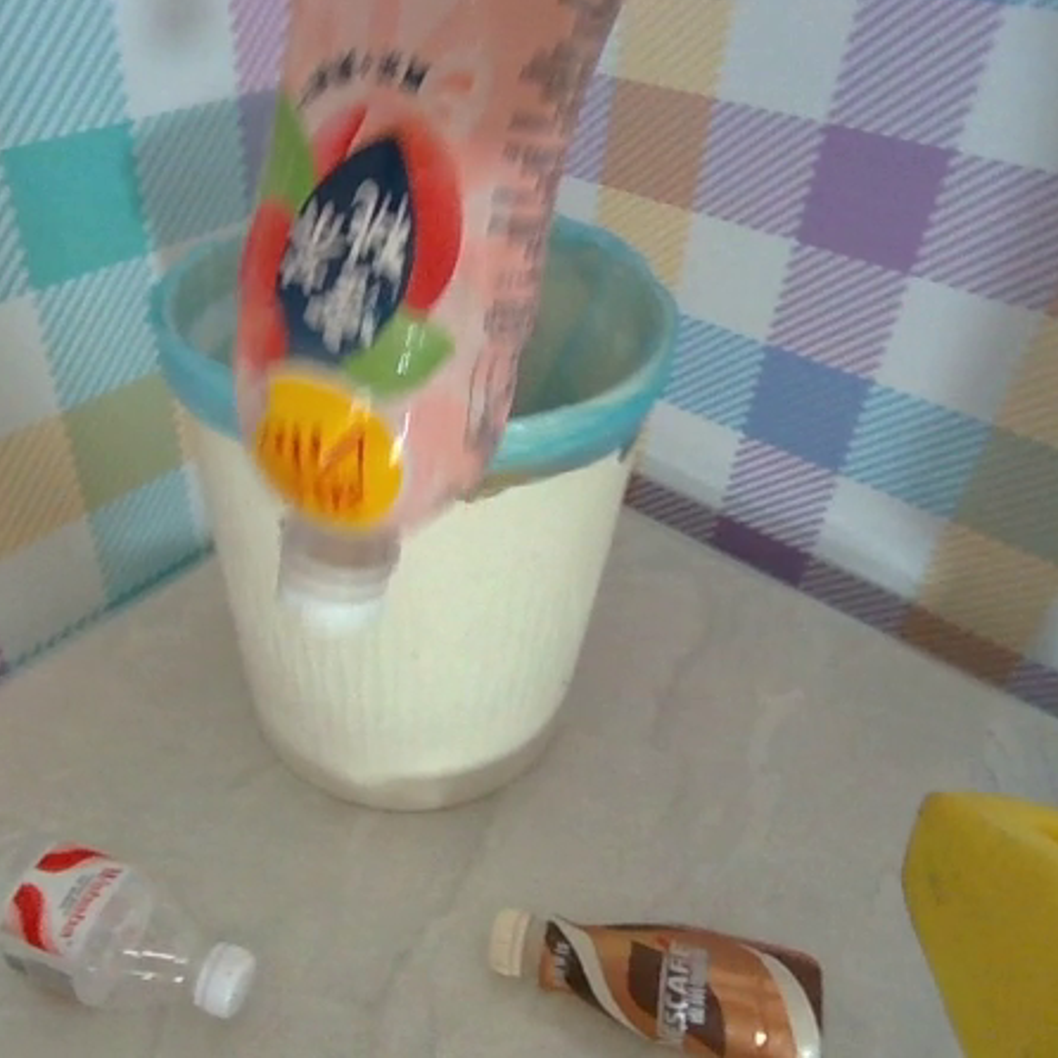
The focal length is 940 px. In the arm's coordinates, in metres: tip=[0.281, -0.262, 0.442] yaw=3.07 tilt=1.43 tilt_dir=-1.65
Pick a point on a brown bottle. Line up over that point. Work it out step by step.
Brown bottle: at (672, 978)
Going straight down, the gripper lands: below the picture
Error right in the picture ≈ 0.128 m
Error up in the picture ≈ 0.181 m
Picture right, in the arm's axes = (cos(yaw), sin(yaw)) = (cos(3.07), sin(3.07)) = (-0.997, 0.072)
Picture up, in the arm's axes = (-sin(yaw), cos(yaw)) = (-0.072, -0.997)
Move = error right * picture right + error up * picture up = 0.128 * (-0.997, 0.072) + 0.181 * (-0.072, -0.997) = (-0.141, -0.171) m
Target = tip + move = (0.281, -0.262) + (-0.141, -0.171) = (0.140, -0.433) m
Distance to move = sqrt((-0.141)^2 + (-0.171)^2) = 0.222 m
Already lined up (within 0.02 m)? 0.222 >= 0.02, so no
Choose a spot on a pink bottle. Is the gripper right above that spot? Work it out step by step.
Pink bottle: at (402, 231)
Going straight down, the gripper lands: below the picture
Error right in the picture ≈ -0.007 m
Error up in the picture ≈ 0.127 m
Picture right, in the arm's axes = (cos(yaw), sin(yaw)) = (cos(3.07), sin(3.07)) = (-0.997, 0.072)
Picture up, in the arm's axes = (-sin(yaw), cos(yaw)) = (-0.072, -0.997)
Move = error right * picture right + error up * picture up = -0.007 * (-0.997, 0.072) + 0.127 * (-0.072, -0.997) = (-0.002, -0.127) m
Target = tip + move = (0.281, -0.262) + (-0.002, -0.127) = (0.279, -0.389) m
Distance to move = sqrt((-0.002)^2 + (-0.127)^2) = 0.127 m
Lined up (within 0.02 m)? 0.127 >= 0.02, so no
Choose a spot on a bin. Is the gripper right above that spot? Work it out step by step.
Bin: at (425, 634)
Going straight down, the gripper lands: below the picture
Error right in the picture ≈ 0.004 m
Error up in the picture ≈ 0.277 m
Picture right, in the arm's axes = (cos(yaw), sin(yaw)) = (cos(3.07), sin(3.07)) = (-0.997, 0.072)
Picture up, in the arm's axes = (-sin(yaw), cos(yaw)) = (-0.072, -0.997)
Move = error right * picture right + error up * picture up = 0.004 * (-0.997, 0.072) + 0.277 * (-0.072, -0.997) = (-0.024, -0.276) m
Target = tip + move = (0.281, -0.262) + (-0.024, -0.276) = (0.257, -0.538) m
Distance to move = sqrt((-0.024)^2 + (-0.276)^2) = 0.277 m
Lined up (within 0.02 m)? 0.277 >= 0.02, so no
